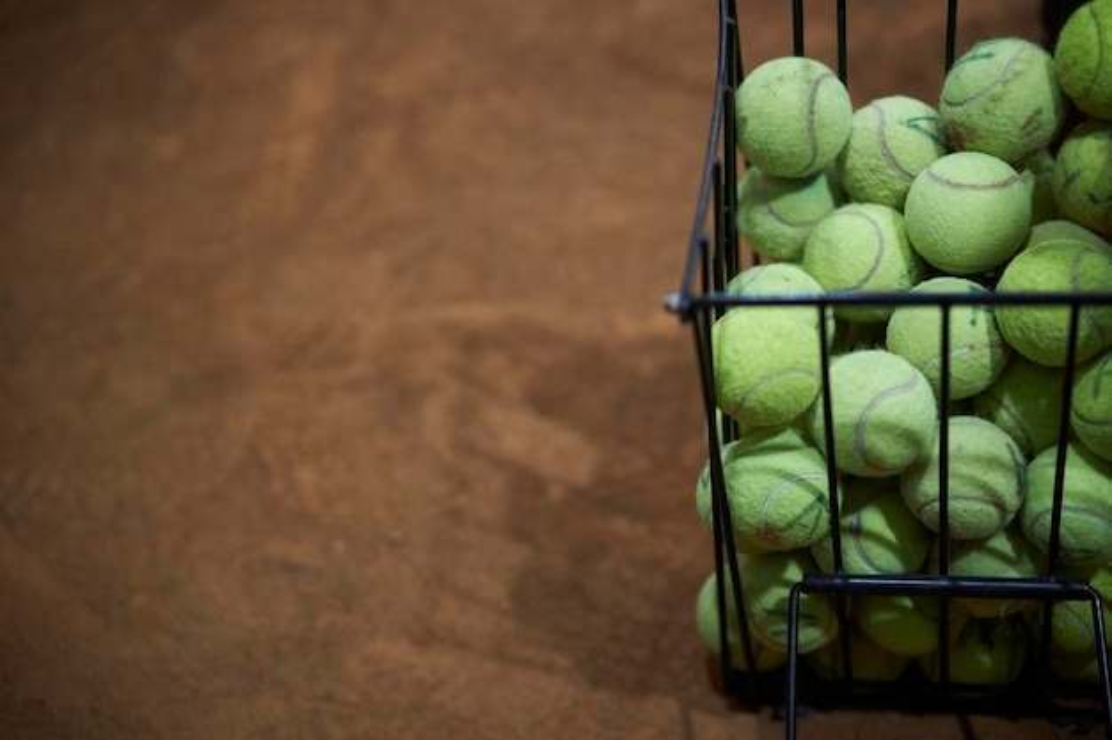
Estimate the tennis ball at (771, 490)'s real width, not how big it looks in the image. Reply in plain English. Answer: Around 0.068m, I'd say.
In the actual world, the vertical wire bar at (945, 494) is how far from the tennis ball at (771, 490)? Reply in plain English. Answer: Somewhere around 0.085m.
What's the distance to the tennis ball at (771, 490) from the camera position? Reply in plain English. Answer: About 0.921m.
